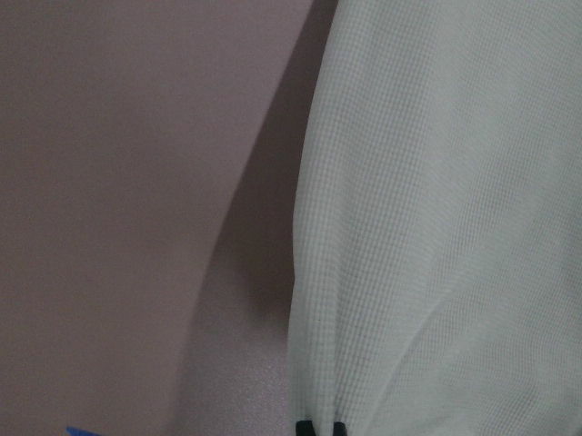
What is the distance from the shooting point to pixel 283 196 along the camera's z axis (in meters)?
0.198

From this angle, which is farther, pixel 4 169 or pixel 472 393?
pixel 472 393

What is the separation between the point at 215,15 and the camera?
0.608 ft

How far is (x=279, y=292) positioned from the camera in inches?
7.93

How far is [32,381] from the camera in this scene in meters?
0.182

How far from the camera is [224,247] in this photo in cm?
19.4

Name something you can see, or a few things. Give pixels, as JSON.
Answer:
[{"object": "cloth", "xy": [436, 227]}]

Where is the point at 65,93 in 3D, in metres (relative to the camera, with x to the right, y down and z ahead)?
(-0.094, -0.053, 0.176)

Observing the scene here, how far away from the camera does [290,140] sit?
7.75 inches

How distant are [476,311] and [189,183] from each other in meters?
0.153

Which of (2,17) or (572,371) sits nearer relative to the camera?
(2,17)

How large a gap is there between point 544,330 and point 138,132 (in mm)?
231

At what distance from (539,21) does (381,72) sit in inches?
4.07

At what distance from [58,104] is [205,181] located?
6.8 cm

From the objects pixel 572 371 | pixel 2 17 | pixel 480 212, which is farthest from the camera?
pixel 572 371

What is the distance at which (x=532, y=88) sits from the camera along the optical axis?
0.721 feet

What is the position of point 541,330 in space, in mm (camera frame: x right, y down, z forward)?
(136, 60, 229)

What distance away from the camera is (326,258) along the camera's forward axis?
0.523 ft
